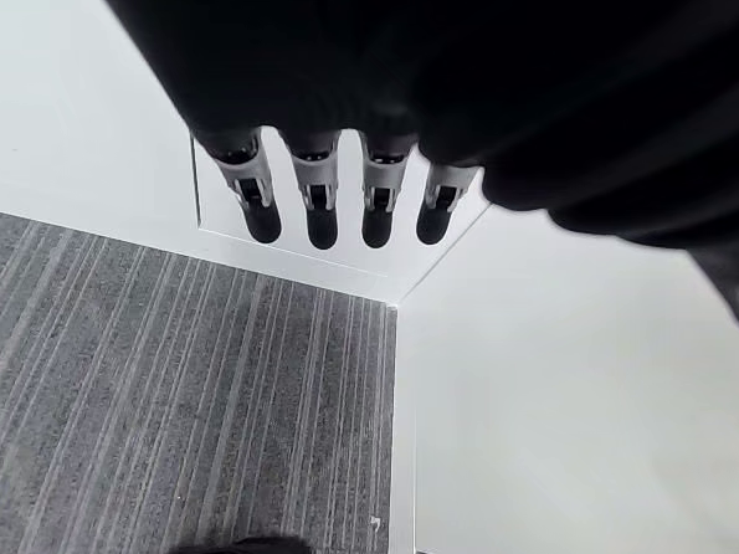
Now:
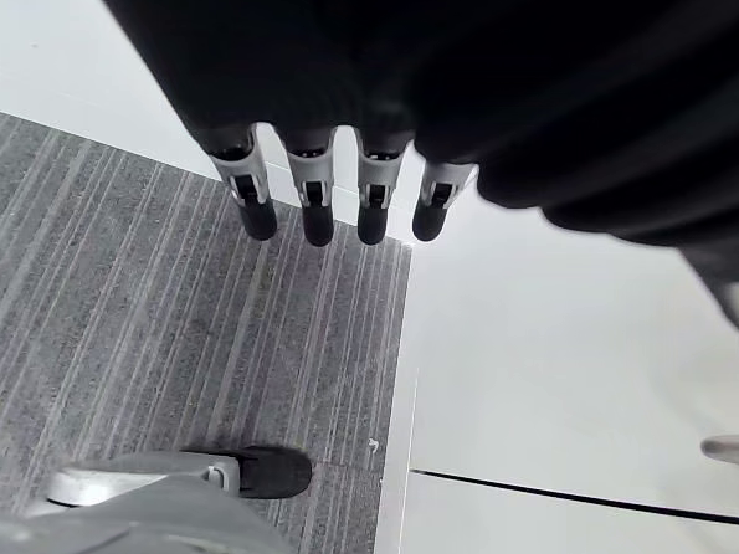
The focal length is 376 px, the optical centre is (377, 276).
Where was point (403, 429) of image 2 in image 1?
[404, 502]
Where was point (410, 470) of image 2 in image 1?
[417, 552]
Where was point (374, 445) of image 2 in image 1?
[376, 523]
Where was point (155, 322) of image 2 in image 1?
[140, 410]
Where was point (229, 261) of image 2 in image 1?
[214, 338]
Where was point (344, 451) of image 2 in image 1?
[345, 533]
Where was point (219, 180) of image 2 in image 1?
[202, 258]
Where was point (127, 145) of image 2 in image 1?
[108, 233]
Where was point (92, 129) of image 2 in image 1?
[73, 219]
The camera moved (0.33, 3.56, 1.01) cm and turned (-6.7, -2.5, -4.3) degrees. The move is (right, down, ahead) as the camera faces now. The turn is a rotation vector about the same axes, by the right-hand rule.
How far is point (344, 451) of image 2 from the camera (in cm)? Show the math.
Same point in image 1: (345, 533)
Lens distortion: small
With the camera's turn undone = (345, 533) rotated by (6.7, 2.5, 4.3) degrees = (347, 470)
Shift in y = 470 - 451 = 19 px
Pixels from centre = 470 - 276 = 194 px
Depth = (focal length · move down - pixels from centre · move ahead) / shift = (376 · 3.56 - 194 · 1.01) / 19 = (1338.56 - 195.94) / 19 = 1142.62 / 19 = 60.1 cm
